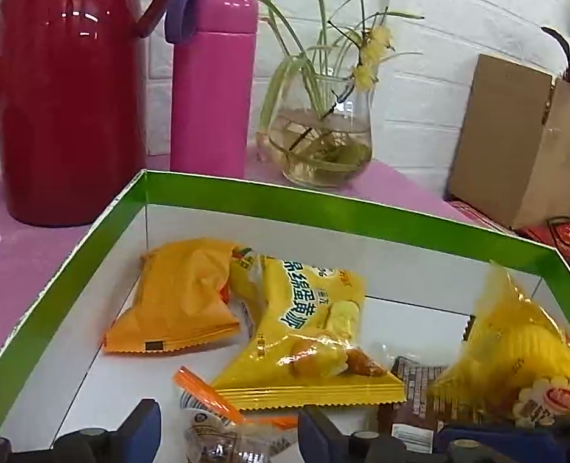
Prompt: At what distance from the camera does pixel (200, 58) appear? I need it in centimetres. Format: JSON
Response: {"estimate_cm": 31.2}

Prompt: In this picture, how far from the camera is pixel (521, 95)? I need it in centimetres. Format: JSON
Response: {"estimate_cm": 59.5}

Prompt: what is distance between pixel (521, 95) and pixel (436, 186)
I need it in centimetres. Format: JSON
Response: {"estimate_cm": 22.3}

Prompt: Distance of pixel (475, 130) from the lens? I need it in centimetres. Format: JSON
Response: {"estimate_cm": 68.3}

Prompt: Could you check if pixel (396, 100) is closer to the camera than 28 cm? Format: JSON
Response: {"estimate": false}

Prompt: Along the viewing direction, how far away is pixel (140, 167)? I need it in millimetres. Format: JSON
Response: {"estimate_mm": 386}

